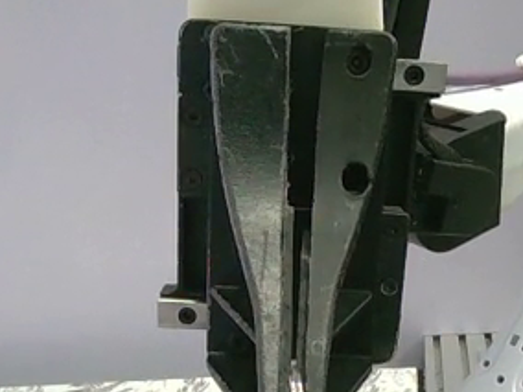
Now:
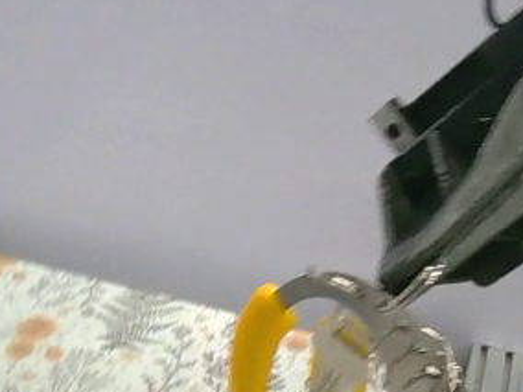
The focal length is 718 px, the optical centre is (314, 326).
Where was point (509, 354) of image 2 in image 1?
[461, 337]
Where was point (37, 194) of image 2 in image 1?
out of view
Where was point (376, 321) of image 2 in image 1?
moved
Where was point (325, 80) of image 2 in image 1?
hidden
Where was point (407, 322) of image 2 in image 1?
moved
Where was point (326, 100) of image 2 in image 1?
hidden
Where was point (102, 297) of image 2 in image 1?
out of view
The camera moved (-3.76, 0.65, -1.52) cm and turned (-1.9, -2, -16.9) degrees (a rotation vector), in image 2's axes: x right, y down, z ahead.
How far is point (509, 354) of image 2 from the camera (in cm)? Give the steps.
In image 1: (461, 337)
Lens distortion: small
Without the rotation = (461, 337) rotated by (1.9, 2, 16.9) degrees = (481, 360)
Disparity in x = 481 − 509 = -28 px
Pixels from centre = 481 − 314 = 167 px
Depth = (focal length × move right − pixels from centre × move ahead) ÷ disparity = (718 × (-3.76) − 167 × (-1.52)) ÷ (-28) = (-2699.68 − (-253.84)) ÷ (-28) = -2445.84 ÷ (-28) = 87.4 cm
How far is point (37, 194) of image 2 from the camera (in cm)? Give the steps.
In image 1: out of view, so can't triangulate
Estimated depth ≈ 93.4 cm
